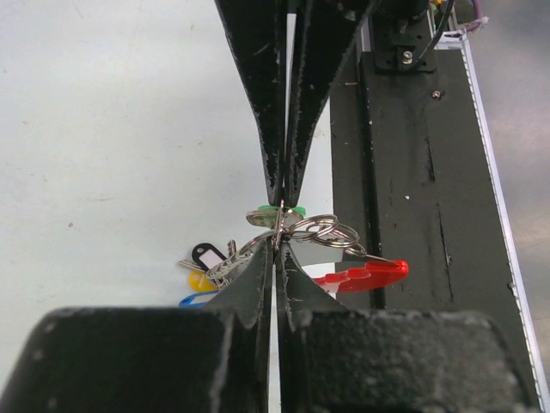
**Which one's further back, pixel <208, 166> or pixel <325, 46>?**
Pixel <208, 166>.

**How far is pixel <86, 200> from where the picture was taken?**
Approximately 32.0cm.

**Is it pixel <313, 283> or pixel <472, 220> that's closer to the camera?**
Pixel <313, 283>.

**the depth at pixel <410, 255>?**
Approximately 30.8cm.

